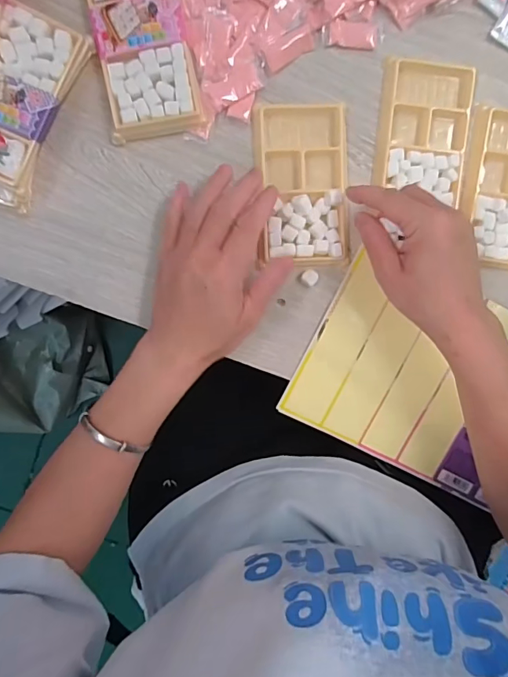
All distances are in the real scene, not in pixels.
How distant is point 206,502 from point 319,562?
0.15 metres

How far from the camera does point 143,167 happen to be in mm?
369

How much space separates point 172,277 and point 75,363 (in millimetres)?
698

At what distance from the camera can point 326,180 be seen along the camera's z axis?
375 millimetres

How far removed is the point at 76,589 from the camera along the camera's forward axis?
0.30 m

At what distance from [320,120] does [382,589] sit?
13.78 inches

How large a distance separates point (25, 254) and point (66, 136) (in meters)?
0.10

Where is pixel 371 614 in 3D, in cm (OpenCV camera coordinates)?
(6.4, 15.1, 24.2)

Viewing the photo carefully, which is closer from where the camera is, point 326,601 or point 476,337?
point 326,601

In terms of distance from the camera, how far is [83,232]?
14.71 inches

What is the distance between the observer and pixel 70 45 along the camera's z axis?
33.8 cm

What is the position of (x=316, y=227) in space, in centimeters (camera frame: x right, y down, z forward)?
(5.3, -9.4, 37.0)

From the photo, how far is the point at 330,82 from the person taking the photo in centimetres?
36.9

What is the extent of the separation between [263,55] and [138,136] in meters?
0.12

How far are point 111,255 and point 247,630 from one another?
29.1 cm

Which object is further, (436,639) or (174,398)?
(174,398)

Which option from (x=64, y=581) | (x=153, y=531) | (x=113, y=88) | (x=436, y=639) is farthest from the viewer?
(x=153, y=531)

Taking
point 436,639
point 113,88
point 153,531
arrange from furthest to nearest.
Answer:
point 153,531 → point 113,88 → point 436,639

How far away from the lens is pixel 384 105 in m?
0.37

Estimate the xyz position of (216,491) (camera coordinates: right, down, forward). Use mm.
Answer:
(-34, 141, 409)

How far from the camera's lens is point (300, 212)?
37.0cm

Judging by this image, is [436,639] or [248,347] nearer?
[436,639]

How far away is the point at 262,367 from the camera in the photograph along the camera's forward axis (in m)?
0.39
